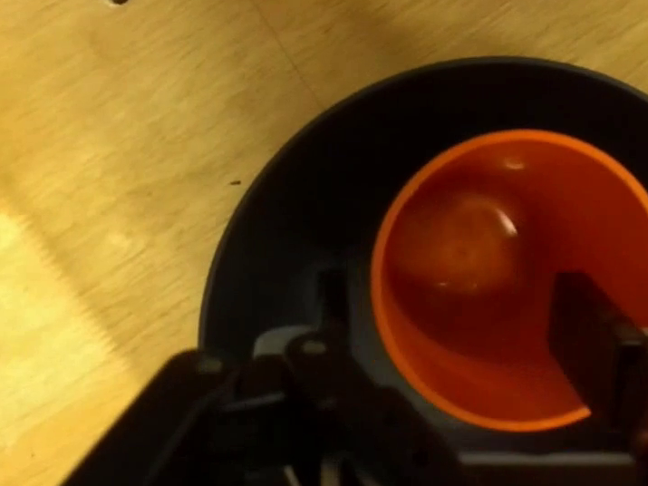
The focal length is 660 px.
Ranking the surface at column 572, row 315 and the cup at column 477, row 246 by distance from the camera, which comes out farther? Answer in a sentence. The cup at column 477, row 246 is further away.
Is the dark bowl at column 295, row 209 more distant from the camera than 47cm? no
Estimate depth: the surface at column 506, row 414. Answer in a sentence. It's about 17.2cm away.
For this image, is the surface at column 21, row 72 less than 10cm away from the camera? no
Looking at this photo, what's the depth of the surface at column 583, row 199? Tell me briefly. 19.8cm or so.
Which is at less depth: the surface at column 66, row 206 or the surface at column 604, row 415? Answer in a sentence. It's the surface at column 604, row 415.
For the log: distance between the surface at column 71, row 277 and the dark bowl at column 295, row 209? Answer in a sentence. That's roughly 11.4cm.
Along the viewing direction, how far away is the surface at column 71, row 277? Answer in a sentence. It's about 26.5cm away.
